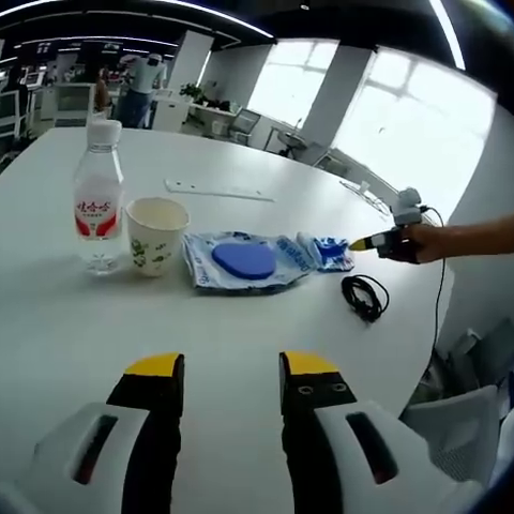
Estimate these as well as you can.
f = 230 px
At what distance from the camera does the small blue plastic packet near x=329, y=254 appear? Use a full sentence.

The distance between the lens and the small blue plastic packet near x=329, y=254 is 0.441 m.

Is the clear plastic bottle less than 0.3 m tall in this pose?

yes

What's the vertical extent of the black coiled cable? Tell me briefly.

The black coiled cable rises 0.015 m from the table.

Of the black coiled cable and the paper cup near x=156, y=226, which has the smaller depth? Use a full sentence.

Out of the black coiled cable and the paper cup near x=156, y=226, closest to the camera is the paper cup.

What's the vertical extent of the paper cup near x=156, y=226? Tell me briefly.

The paper cup near x=156, y=226 stands 0.078 m high.

